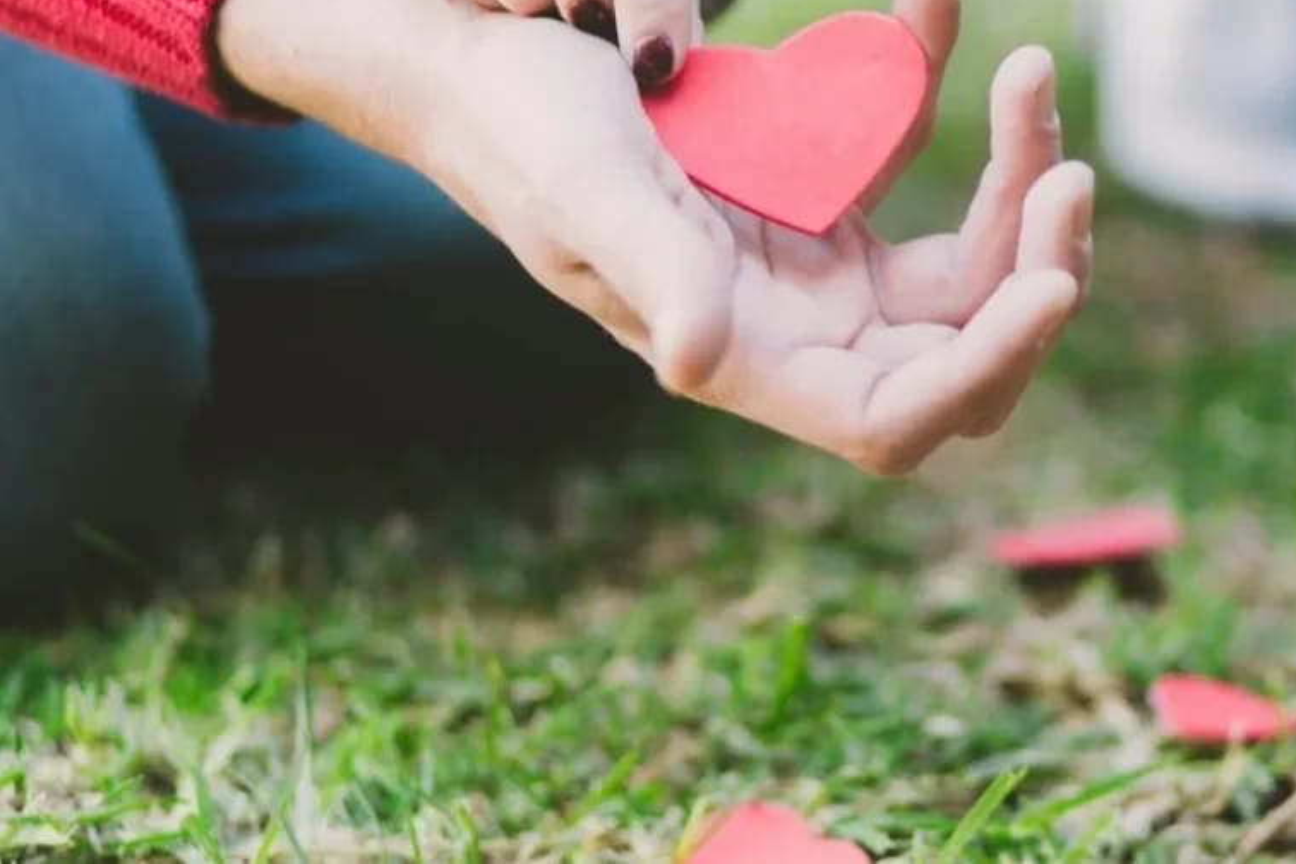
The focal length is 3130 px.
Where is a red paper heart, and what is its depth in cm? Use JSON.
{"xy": [794, 117], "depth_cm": 66.7}
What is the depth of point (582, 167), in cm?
62.5
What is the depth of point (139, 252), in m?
0.81
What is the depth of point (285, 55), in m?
0.68
